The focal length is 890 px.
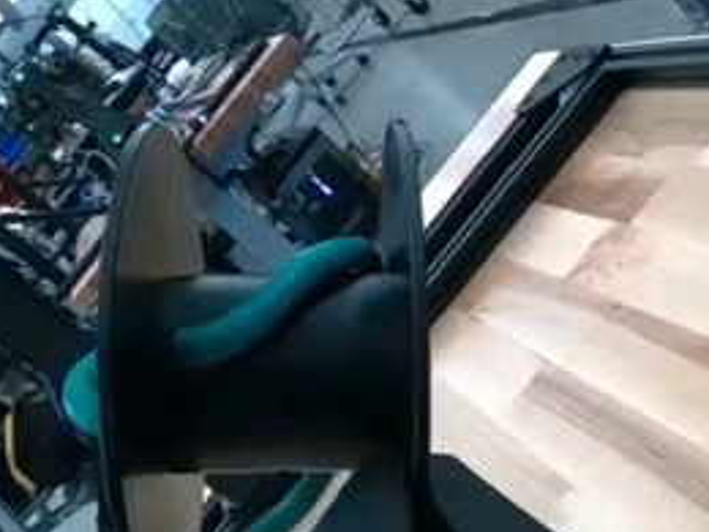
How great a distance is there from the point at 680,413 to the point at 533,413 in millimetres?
91

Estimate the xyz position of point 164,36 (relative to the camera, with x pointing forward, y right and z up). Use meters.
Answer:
(4.619, -0.983, 1.176)

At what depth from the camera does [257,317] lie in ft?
0.37

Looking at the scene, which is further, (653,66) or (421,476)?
(653,66)

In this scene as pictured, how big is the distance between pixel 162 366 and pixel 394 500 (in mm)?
42

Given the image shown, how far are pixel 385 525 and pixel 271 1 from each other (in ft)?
16.10

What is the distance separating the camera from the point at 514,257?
1.875 ft

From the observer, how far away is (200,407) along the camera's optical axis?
113mm

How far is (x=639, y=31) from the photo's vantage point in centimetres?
258.2

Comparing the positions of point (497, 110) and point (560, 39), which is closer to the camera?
point (497, 110)

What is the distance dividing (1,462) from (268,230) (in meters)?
0.95

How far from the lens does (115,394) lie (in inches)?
4.21

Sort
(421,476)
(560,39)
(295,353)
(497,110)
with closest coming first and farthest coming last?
(421,476), (295,353), (497,110), (560,39)

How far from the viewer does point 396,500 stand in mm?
83

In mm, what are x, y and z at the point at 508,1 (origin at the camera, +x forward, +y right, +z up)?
(3762, 639, 1093)

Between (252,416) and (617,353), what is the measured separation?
34.4 centimetres

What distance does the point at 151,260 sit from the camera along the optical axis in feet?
0.39

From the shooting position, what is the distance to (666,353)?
399mm

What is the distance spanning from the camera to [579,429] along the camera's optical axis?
410 mm

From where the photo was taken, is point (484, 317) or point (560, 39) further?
point (560, 39)

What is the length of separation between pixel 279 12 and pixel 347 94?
0.57 m

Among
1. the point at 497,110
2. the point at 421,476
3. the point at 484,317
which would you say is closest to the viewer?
the point at 421,476

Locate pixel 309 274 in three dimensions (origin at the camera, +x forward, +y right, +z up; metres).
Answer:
(0.116, -0.006, -0.001)
